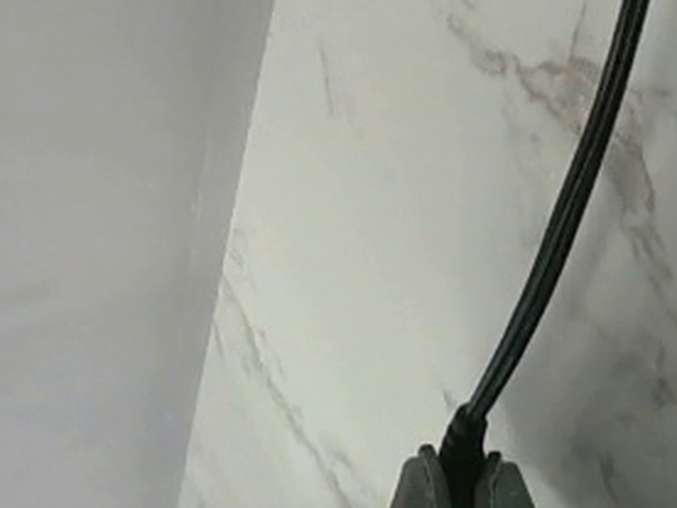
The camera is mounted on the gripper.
At what distance from the camera does the spot at pixel <246, 494> appear?
34.5 centimeters
At what distance from the camera does the spot at pixel <175, 376> appear?
40.2 centimeters
At what distance from the camera does the spot at pixel <594, 261> appear?
12.7 centimeters
At what distance from the camera does the spot at pixel <413, 106> appear?
16.4 centimeters
At what distance from the camera does the spot at pixel <383, 18> appear?
16.7 centimeters
At what distance from the camera does the spot at pixel <91, 185> appear?
27.2 centimeters
What is the distance between the camera and the spot at pixel <391, 317>?
19.2 centimeters
Measure the straight-line distance from the spot at pixel <413, 106> to the spot at pixel <246, 494>.
21.7 centimeters
